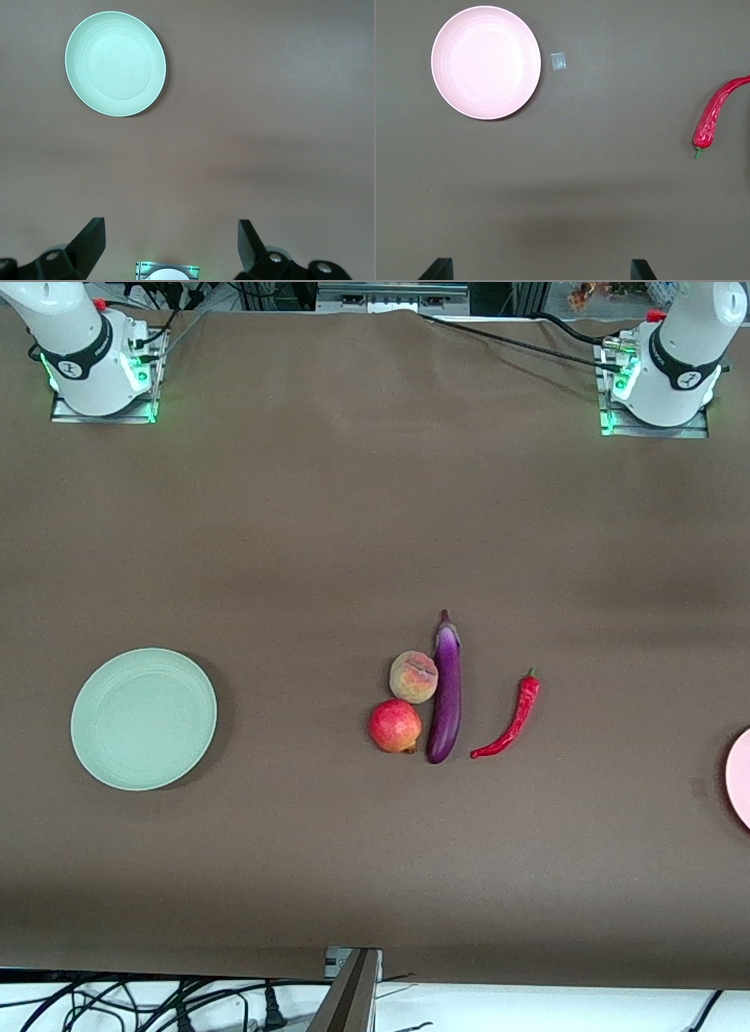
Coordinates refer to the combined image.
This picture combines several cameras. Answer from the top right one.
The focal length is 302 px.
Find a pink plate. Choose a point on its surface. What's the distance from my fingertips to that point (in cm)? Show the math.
Where the fingertips would meet: pixel (543, 265), depth ≈ 16.4 cm
Pink plate: pixel (485, 63), depth ≈ 55.3 cm
Ahead = object depth - fingertip depth = 55.3 - 16.4 = 38.9 cm
Right of the fingertips ≈ -12.9 cm
Down from the fingertips ≈ -22.5 cm
Distance = √(ahead² + right² + down²) = √(38.9² + (-12.9)² + (-22.5)²) = 46.8 cm
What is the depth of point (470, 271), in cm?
60.2
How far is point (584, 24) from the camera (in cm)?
54.1
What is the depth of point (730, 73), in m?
0.538
